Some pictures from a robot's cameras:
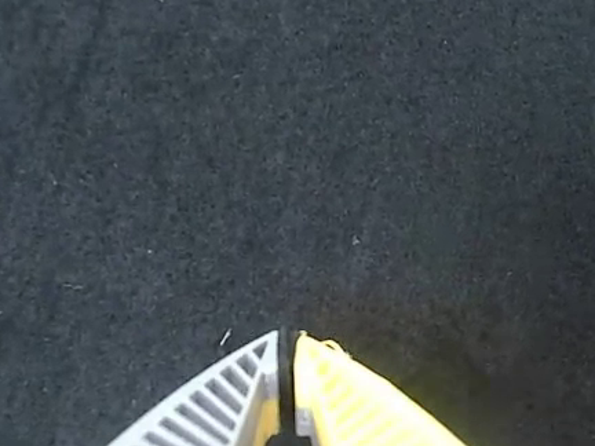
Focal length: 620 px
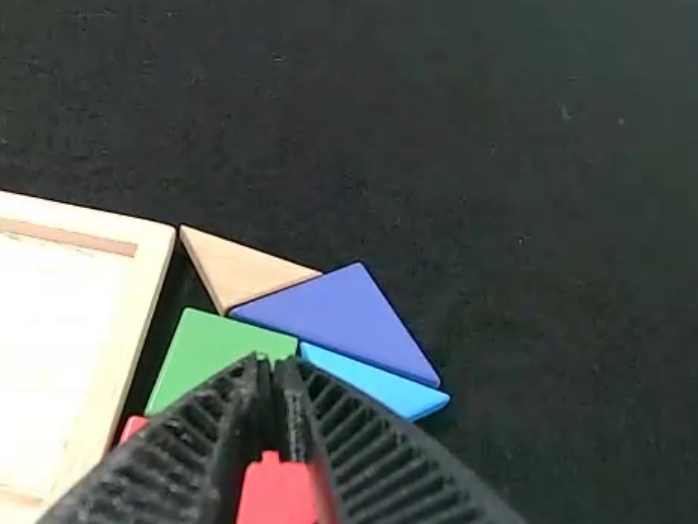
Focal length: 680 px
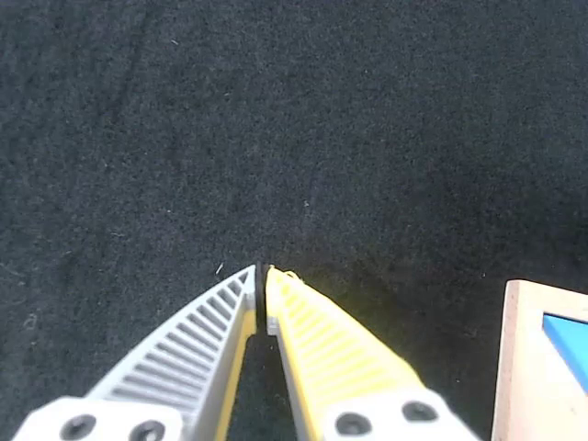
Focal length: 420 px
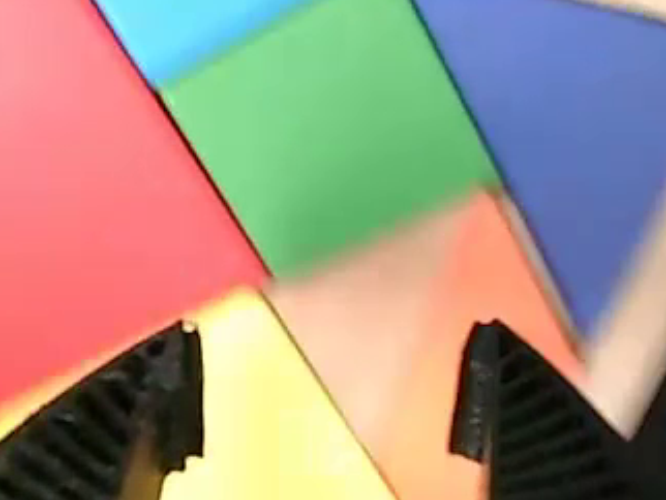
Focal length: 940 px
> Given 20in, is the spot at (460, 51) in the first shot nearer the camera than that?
yes
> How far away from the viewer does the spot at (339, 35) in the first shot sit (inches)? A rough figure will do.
about 7in
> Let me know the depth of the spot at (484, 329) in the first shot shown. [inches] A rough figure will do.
about 6in
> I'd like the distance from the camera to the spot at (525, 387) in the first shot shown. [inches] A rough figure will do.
about 6in
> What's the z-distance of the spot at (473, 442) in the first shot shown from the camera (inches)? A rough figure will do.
about 6in
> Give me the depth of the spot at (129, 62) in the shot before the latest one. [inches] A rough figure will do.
about 7in
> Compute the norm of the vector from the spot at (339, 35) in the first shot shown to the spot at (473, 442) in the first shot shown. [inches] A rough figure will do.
about 5in
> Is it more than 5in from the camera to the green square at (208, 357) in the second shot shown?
yes
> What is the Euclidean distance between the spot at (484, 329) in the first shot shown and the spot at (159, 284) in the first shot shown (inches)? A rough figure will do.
about 3in
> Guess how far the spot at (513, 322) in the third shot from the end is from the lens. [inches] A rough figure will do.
about 9in
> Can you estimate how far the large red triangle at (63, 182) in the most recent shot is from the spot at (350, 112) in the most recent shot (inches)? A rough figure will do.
about 2in
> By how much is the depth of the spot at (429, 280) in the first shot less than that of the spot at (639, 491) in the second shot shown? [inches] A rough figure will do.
2in
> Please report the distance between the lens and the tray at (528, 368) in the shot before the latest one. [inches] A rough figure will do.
about 6in
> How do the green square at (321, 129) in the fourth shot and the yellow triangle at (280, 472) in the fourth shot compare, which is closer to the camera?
the green square
